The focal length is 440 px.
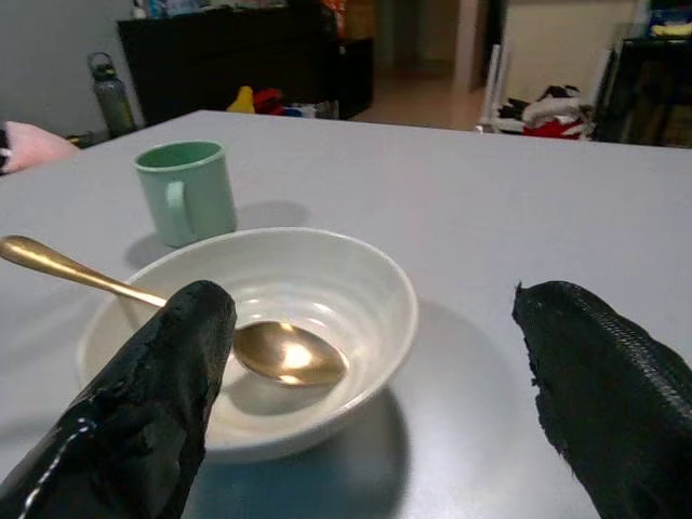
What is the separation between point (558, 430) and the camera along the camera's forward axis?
0.085 metres

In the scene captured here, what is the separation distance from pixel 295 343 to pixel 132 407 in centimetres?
17.4

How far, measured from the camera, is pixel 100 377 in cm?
6.3

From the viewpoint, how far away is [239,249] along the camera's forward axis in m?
0.275

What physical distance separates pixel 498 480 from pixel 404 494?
0.043 metres

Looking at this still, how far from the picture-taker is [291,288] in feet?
0.924

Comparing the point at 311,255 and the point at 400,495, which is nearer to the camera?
the point at 400,495

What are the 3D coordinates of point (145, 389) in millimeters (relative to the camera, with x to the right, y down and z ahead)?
(-28, 19, 63)

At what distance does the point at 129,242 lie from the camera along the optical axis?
393mm

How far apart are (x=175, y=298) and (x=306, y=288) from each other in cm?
19.7

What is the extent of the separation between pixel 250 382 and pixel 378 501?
9.2 centimetres

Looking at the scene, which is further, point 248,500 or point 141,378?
point 248,500

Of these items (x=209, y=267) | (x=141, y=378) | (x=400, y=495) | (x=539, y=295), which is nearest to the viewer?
(x=141, y=378)

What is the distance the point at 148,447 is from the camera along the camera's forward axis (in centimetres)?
6.2

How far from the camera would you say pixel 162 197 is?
14.41 inches

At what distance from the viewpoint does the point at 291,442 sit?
0.520ft

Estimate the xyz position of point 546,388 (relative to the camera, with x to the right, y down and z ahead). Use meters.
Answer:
(0.041, 0.027, 0.089)

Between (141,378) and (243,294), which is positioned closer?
(141,378)

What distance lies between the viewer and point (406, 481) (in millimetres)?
198

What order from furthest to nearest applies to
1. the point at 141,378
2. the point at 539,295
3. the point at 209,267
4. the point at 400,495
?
the point at 209,267 > the point at 400,495 > the point at 539,295 > the point at 141,378

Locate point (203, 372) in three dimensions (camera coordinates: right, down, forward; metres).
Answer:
(-0.025, 0.021, 0.080)

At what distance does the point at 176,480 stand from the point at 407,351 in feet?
0.403

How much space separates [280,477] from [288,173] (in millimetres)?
378
